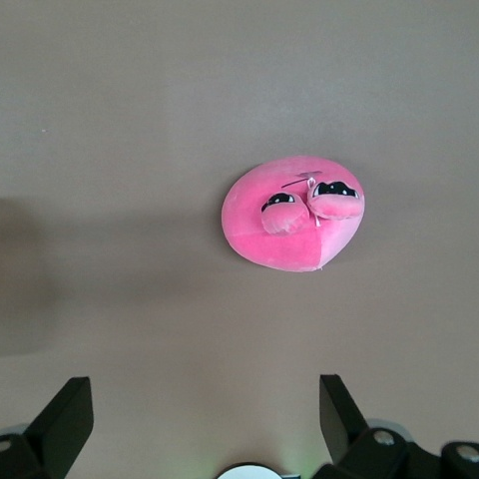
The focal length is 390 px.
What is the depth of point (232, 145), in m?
0.556
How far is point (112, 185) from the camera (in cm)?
56.7
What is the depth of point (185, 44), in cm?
52.5
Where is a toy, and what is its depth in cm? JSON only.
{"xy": [292, 212], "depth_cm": 38.6}
